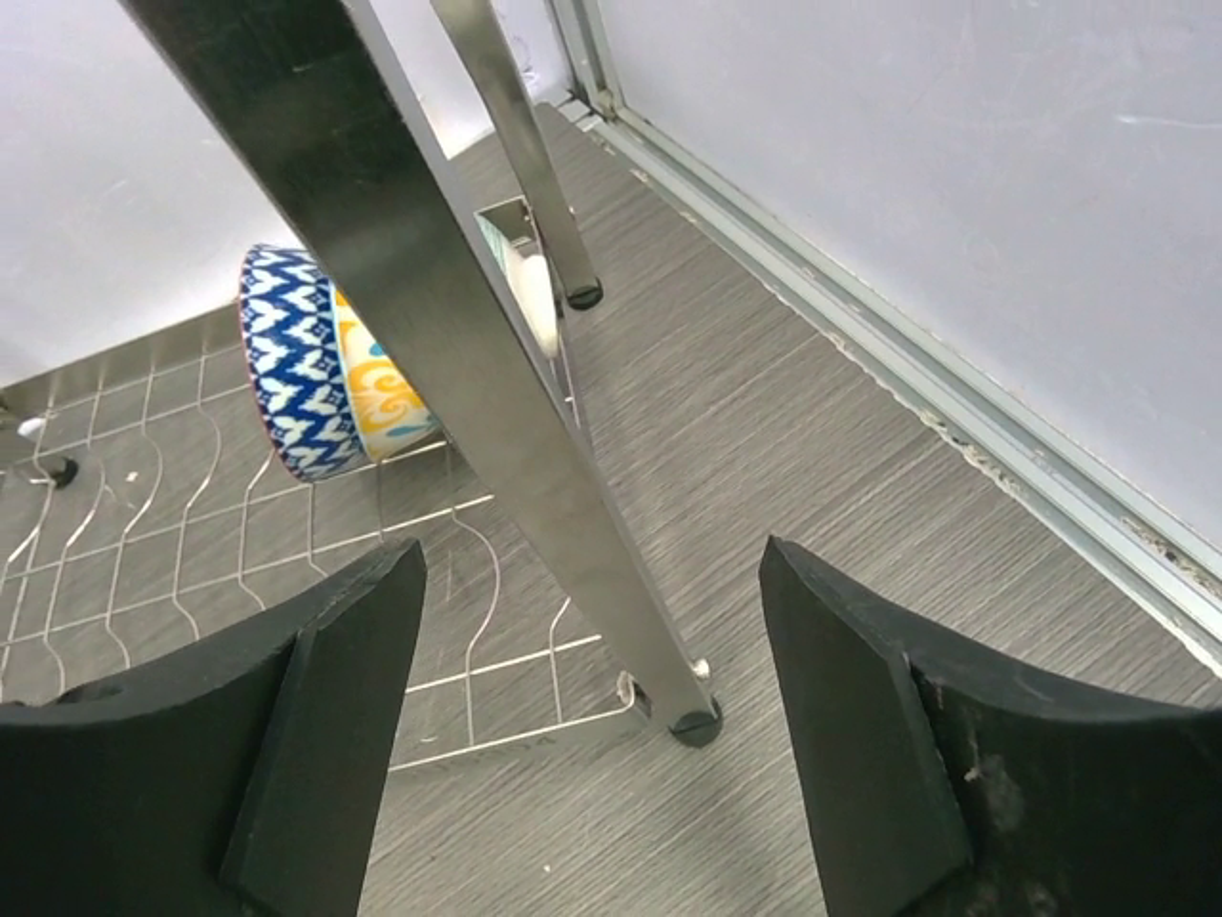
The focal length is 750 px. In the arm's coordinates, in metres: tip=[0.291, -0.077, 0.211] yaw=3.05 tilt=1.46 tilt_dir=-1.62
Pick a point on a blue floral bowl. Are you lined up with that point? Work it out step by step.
Blue floral bowl: at (291, 342)
Going straight down, the gripper lands at: (731, 761)
Error right in the image ≈ -0.153 m
Error up in the image ≈ 0.150 m
Image right, in the arm's axes = (cos(yaw), sin(yaw)) = (cos(3.05), sin(3.05)) = (-0.996, 0.091)
Image up, in the arm's axes = (-sin(yaw), cos(yaw)) = (-0.091, -0.996)
Move = error right · image right + error up · image up = -0.153 · (-0.996, 0.091) + 0.150 · (-0.091, -0.996) = (0.139, -0.163) m
Target = tip + move = (0.291, -0.077) + (0.139, -0.163) = (0.430, -0.240) m
Distance to move = √(0.139² + (-0.163)²) = 0.214 m
Lined up (within 0.02 m)? 0.214 ≥ 0.02, so no
